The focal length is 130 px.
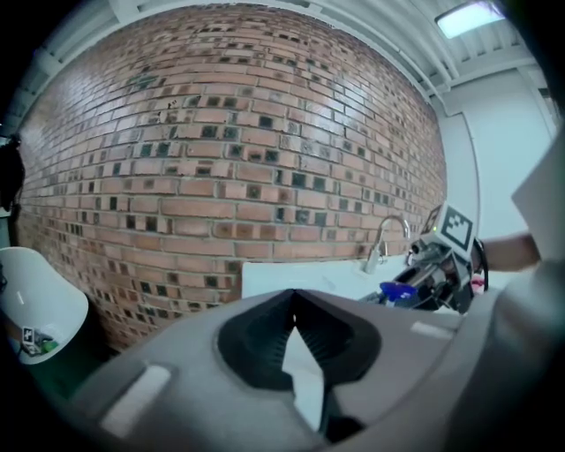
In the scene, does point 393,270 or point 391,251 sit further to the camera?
point 391,251

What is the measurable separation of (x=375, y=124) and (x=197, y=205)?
843 mm

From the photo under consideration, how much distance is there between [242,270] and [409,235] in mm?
552

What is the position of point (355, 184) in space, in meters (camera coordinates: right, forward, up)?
(0.275, 0.494, 0.160)

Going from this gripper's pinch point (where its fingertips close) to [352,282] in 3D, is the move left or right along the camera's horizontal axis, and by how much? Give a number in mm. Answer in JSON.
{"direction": "right", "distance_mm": 228}

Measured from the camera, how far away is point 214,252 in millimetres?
387

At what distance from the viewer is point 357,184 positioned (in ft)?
1.627

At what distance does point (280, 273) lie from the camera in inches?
16.56

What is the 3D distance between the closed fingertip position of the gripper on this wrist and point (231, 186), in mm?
360

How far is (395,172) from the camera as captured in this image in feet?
1.832

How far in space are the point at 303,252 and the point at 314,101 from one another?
0.582 meters

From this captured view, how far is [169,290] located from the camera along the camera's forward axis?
0.352 meters

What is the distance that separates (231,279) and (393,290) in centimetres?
44.1

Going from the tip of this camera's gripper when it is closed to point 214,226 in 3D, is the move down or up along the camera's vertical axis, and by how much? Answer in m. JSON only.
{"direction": "up", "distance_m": 0.047}

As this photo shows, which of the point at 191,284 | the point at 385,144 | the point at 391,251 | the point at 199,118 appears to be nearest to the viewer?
the point at 199,118

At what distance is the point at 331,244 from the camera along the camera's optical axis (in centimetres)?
49.8

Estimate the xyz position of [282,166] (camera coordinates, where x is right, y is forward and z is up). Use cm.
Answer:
(-1.5, 40.9, 18.8)

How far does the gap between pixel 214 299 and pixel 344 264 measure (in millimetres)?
520

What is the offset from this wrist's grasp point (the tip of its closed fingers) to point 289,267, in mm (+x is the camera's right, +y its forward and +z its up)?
(-2, 337, -95)

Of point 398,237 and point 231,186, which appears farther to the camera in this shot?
point 398,237

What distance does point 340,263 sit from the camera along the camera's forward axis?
1.678ft

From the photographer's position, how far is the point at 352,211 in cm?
50.6

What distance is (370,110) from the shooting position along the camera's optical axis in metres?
0.476

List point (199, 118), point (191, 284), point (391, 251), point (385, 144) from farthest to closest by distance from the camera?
point (391, 251), point (385, 144), point (191, 284), point (199, 118)

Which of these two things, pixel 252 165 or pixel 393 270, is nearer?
pixel 252 165

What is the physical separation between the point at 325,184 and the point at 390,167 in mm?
424

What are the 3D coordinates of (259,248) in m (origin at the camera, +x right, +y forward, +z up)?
(-0.093, 0.425, -0.079)
